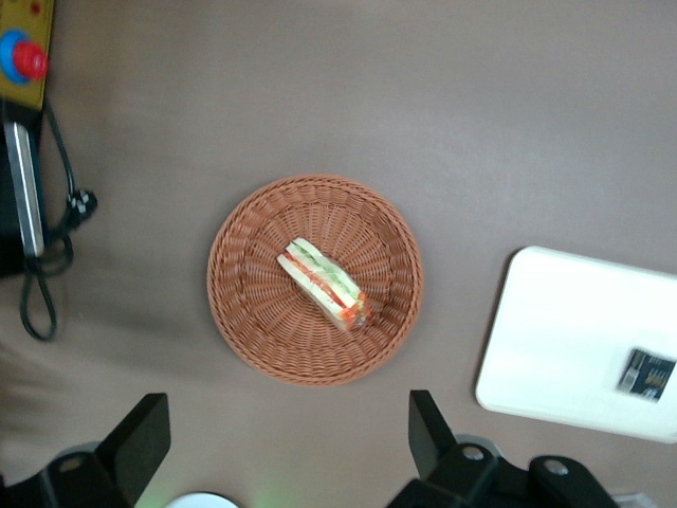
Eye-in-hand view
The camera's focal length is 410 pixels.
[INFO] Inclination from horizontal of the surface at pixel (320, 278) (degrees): 49°
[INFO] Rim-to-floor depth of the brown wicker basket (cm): 4.2 cm
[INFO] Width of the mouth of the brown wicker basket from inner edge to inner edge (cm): 27.5 cm
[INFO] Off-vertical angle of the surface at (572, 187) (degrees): 90°
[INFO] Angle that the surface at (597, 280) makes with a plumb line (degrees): 90°
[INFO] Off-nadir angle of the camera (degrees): 8°
